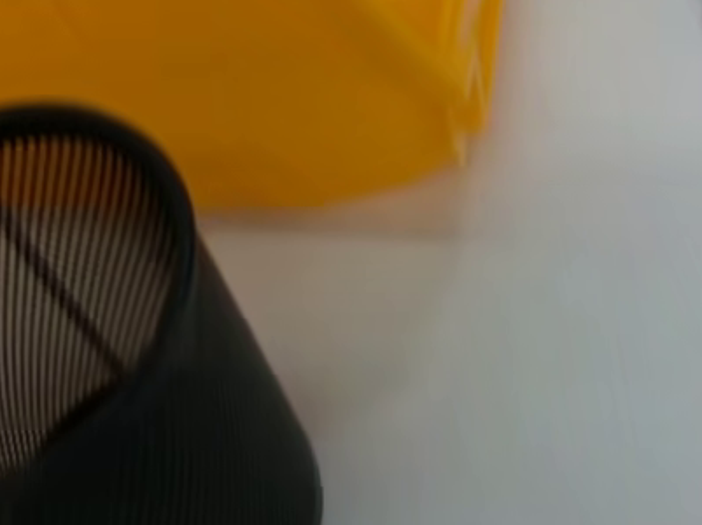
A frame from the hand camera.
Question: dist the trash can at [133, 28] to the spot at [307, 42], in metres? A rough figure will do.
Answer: 0.04 m

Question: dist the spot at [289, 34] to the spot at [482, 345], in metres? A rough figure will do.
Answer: 0.09 m

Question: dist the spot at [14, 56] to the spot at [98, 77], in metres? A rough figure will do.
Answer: 0.02 m

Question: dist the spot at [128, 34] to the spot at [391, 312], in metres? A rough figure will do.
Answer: 0.10 m

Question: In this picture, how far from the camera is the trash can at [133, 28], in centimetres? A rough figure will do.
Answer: 24 cm

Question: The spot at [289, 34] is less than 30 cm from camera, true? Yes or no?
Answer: yes

